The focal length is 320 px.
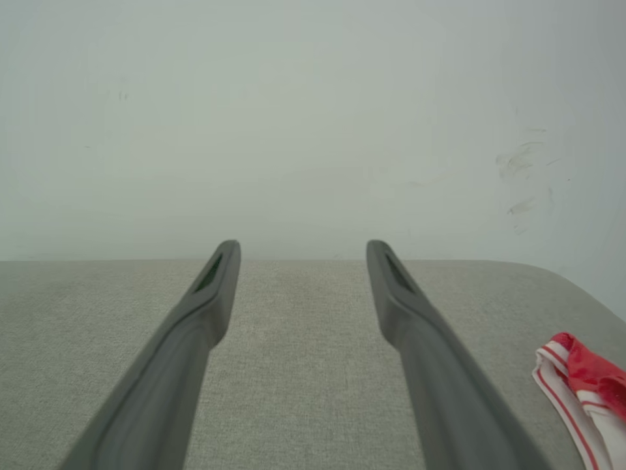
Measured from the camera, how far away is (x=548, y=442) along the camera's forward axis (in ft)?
0.74

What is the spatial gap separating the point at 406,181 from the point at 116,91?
0.58 m

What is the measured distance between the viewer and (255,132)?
0.60 m

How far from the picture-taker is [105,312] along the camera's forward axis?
1.179 ft

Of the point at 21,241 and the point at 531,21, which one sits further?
the point at 21,241

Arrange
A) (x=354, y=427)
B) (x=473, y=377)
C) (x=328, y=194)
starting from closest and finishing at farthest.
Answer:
(x=473, y=377)
(x=354, y=427)
(x=328, y=194)

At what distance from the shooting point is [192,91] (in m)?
0.57

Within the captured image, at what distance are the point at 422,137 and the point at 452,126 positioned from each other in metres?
0.05

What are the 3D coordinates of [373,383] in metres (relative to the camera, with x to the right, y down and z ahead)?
(0.051, 0.124, 0.268)

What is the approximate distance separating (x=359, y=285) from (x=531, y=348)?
186 mm

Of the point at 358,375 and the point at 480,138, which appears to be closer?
the point at 358,375

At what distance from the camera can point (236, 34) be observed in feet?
1.75

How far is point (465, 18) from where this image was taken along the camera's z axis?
0.51m

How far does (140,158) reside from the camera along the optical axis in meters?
0.63

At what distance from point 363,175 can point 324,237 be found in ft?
0.50

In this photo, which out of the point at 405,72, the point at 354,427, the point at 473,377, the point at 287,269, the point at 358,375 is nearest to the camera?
the point at 473,377

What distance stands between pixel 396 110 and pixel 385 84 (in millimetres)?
49

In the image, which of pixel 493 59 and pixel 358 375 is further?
pixel 493 59

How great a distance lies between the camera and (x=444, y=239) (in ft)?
2.17

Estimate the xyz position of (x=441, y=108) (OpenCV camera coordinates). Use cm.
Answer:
(22.6, -22.3, 56.6)

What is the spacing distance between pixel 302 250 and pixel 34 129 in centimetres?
61.1

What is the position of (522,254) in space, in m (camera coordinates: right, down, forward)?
(0.429, 0.041, 0.665)

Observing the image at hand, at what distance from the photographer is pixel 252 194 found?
64.5 centimetres
